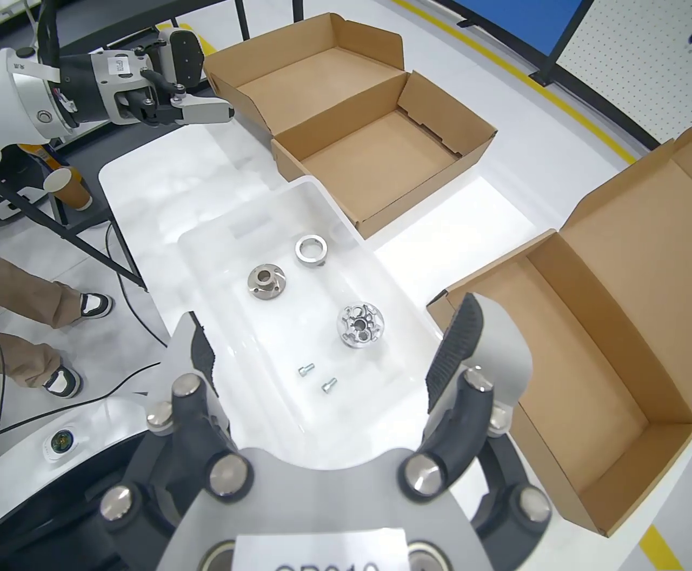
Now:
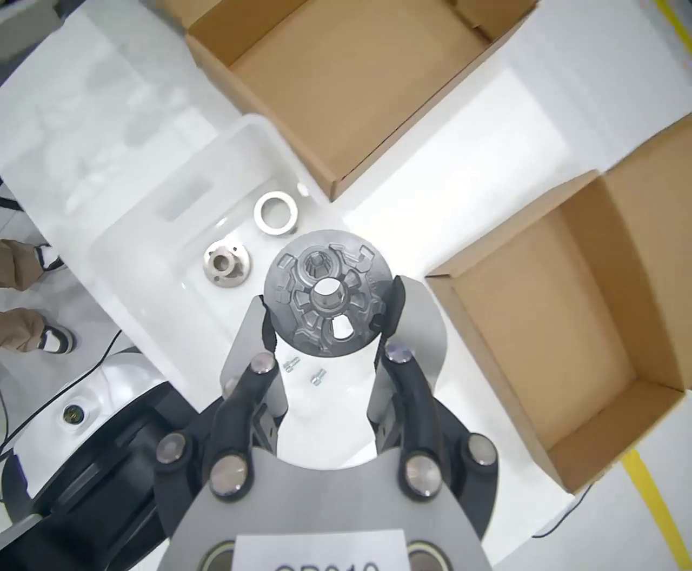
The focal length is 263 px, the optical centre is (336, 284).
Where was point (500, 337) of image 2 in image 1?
hidden
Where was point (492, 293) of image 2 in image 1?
hidden
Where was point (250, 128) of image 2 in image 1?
[304, 186]
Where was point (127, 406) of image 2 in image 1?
[115, 447]
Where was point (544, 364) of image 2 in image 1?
[547, 401]
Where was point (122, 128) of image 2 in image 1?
[216, 188]
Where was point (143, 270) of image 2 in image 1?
[201, 277]
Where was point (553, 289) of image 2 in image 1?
[541, 328]
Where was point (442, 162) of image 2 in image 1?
[436, 228]
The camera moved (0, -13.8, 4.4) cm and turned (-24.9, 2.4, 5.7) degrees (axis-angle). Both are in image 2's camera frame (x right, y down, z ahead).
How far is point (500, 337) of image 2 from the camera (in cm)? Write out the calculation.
Same point in image 1: hidden, so can't triangulate
Estimated depth ≈ 33.4 cm
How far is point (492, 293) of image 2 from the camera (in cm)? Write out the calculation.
Same point in image 1: hidden, so can't triangulate
Estimated depth ≈ 33.1 cm
